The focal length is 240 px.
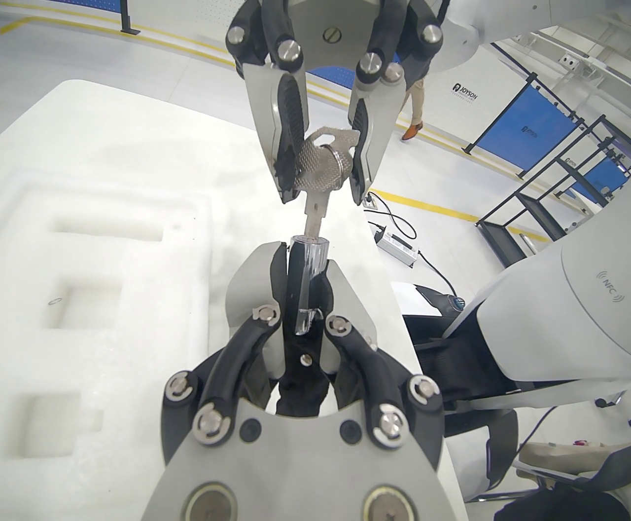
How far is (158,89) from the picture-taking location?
157.8 cm

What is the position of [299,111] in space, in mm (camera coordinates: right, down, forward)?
(-1, -63, 96)

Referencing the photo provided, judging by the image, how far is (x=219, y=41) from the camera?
7.265ft

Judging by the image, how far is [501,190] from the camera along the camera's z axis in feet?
9.67

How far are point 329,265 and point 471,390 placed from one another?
740 mm

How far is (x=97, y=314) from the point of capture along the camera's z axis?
0.19m

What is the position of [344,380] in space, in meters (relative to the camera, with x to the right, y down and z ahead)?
(0.015, 0.040, 0.081)

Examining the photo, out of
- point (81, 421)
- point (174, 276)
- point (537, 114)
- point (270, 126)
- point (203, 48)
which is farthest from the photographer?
point (537, 114)

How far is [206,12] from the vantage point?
199.3 cm

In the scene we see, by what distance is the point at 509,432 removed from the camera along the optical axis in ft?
1.90

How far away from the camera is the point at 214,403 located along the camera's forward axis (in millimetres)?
60

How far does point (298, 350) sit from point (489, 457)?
30.12 inches

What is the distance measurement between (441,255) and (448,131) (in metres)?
2.65

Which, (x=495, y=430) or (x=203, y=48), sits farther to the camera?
(x=203, y=48)

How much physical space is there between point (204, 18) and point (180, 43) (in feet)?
1.06

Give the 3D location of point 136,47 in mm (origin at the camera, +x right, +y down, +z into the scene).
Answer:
(-1404, -1838, 1824)

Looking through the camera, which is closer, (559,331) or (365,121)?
(365,121)

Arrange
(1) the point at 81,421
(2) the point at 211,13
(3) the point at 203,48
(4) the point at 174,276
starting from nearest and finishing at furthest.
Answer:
1. (1) the point at 81,421
2. (4) the point at 174,276
3. (2) the point at 211,13
4. (3) the point at 203,48

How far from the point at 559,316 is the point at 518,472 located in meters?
0.66

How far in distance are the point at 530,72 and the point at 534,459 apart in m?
4.03

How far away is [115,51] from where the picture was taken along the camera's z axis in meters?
1.68

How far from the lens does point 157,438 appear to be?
0.16 metres

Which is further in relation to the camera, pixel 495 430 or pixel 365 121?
pixel 495 430
